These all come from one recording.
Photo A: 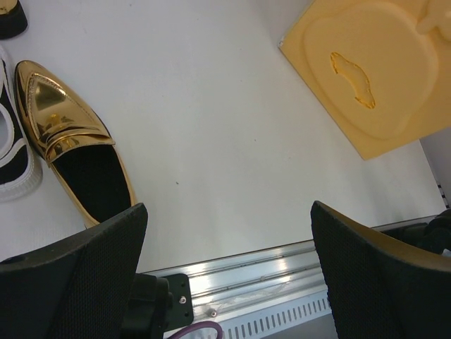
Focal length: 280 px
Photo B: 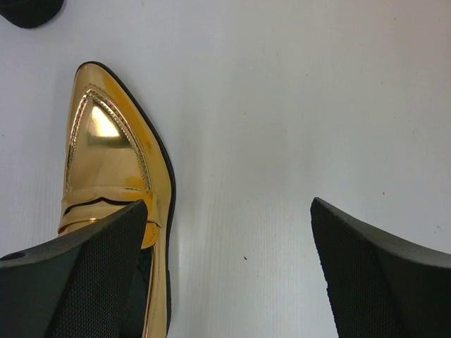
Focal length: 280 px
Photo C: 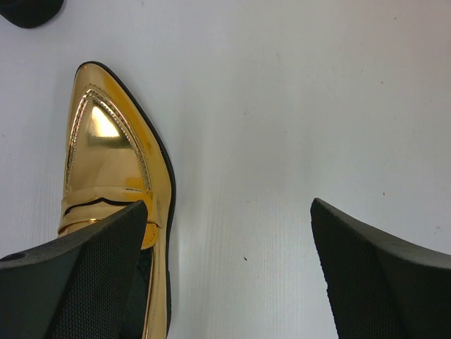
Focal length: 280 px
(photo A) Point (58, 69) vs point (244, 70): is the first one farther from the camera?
no
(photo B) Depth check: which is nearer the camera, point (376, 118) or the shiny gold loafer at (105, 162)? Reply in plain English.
Of the shiny gold loafer at (105, 162) and point (376, 118), the one nearer the lens is the shiny gold loafer at (105, 162).
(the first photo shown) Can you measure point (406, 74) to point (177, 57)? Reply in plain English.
Straight-line distance, point (406, 74) to point (177, 57): 45.9 centimeters.
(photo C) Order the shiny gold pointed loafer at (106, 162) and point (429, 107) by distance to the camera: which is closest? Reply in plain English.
Of the shiny gold pointed loafer at (106, 162) and point (429, 107), the one in front from the camera's view is the shiny gold pointed loafer at (106, 162).
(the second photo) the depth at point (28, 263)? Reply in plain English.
The distance from the camera to point (28, 263) is 6.8 centimeters.
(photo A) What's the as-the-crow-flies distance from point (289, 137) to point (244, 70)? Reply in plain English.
The actual distance between point (289, 137) and point (244, 70) is close to 17.7 centimeters.
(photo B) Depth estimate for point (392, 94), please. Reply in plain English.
Seen from the camera, point (392, 94) lies at a depth of 34.0 centimeters.
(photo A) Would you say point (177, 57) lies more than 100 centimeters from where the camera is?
no
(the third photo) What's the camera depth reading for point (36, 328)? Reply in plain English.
The distance between the lens and point (36, 328) is 6.9 centimeters.
